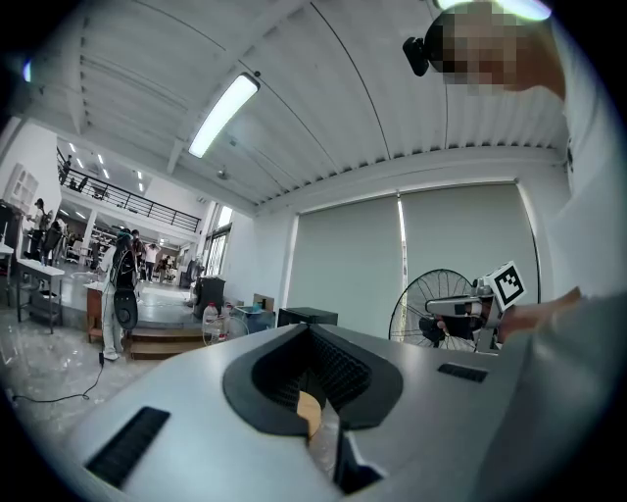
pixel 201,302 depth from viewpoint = 246 cm
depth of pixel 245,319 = 180 cm
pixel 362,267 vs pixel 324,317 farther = Pixel 362,267
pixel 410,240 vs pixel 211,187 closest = Pixel 410,240
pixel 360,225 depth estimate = 200 cm
